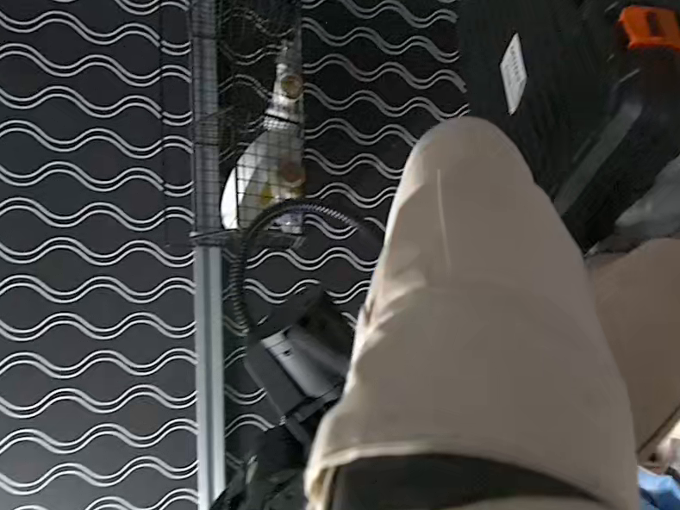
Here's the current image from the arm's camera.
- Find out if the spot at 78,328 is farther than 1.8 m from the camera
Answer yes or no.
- no
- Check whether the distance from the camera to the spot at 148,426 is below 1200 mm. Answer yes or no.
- yes
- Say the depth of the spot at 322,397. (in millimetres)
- 412 mm
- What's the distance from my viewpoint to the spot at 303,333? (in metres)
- 0.409 m
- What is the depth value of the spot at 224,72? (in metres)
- 0.793 m
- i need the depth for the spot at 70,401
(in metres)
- 0.750 m
